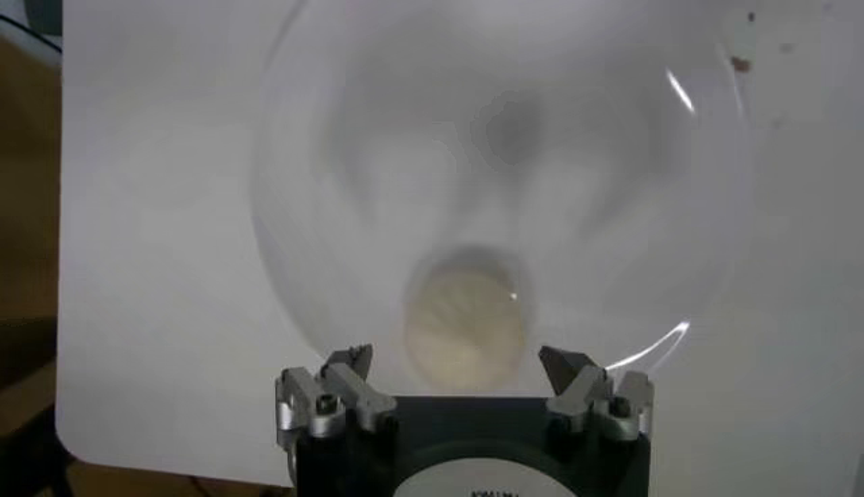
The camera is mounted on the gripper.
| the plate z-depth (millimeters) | 298 |
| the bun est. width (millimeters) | 85 |
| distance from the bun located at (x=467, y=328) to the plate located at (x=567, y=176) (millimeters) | 125 |
